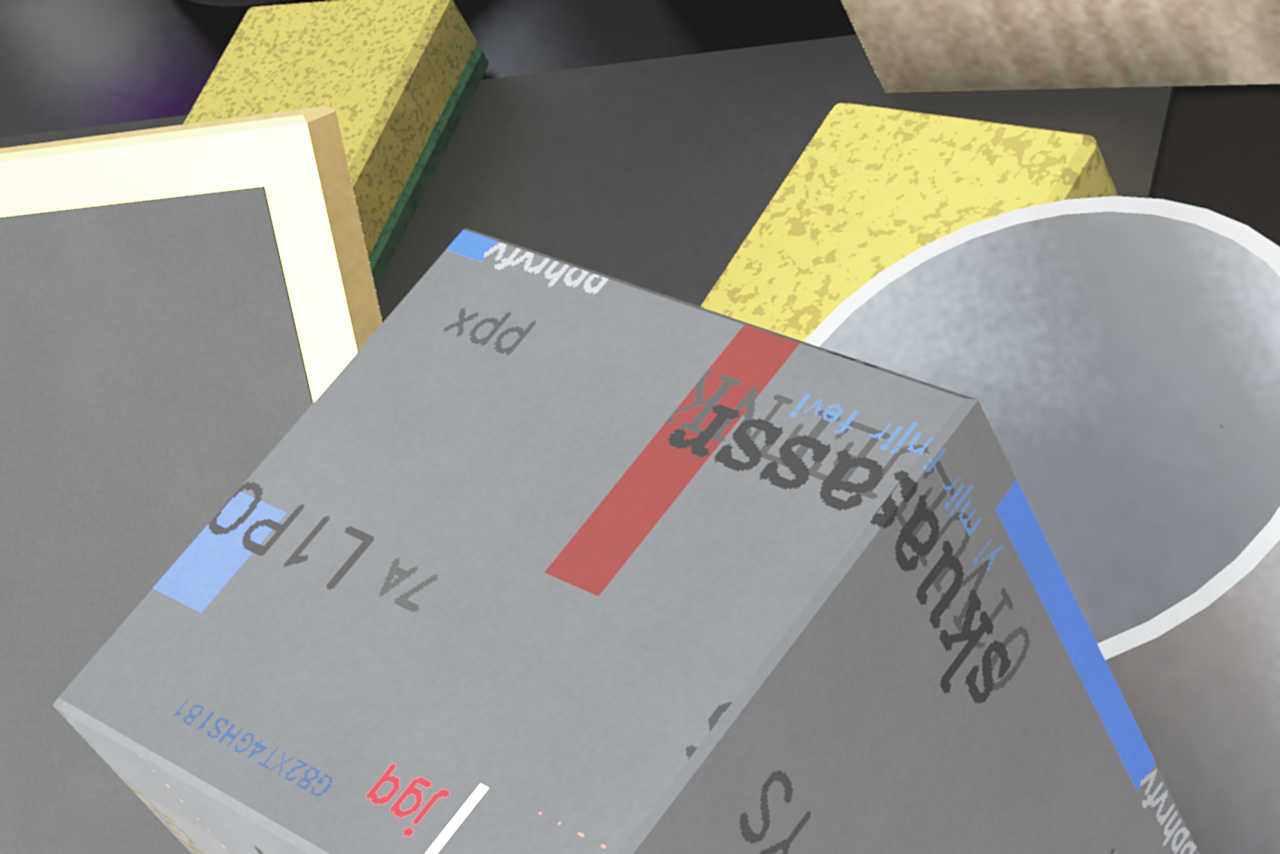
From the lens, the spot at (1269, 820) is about 41.6 cm away.
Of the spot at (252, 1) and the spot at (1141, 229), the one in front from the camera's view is the spot at (1141, 229).
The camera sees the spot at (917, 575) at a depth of 27.1 cm.
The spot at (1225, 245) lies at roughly 41.4 cm from the camera.
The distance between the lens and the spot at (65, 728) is 44.8 cm.
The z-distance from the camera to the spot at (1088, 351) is 44.6 cm.
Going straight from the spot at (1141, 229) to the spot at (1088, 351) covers 2.8 cm.
